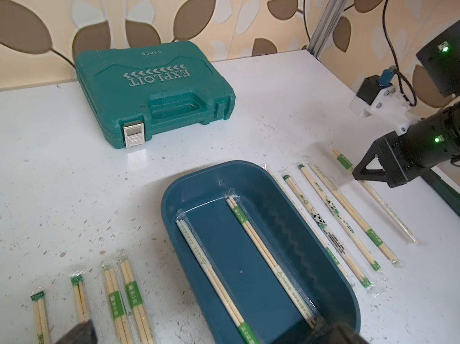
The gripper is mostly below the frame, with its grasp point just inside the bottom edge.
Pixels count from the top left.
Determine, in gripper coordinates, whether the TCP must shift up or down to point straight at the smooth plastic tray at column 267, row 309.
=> down
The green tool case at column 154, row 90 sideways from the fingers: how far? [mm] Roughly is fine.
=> left: 98 mm
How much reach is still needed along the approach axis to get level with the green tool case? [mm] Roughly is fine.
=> 378 mm
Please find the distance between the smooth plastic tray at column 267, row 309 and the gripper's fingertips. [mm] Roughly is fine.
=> 235 mm
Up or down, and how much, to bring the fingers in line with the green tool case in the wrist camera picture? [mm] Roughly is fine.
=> up: 58 mm
